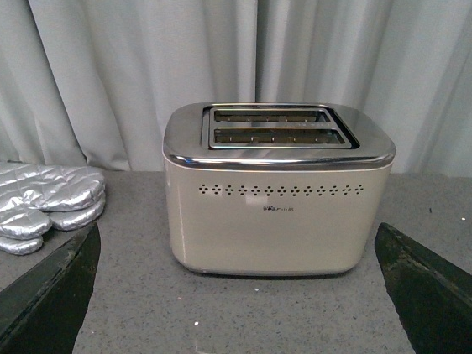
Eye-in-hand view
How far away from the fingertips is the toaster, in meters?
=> 0.253
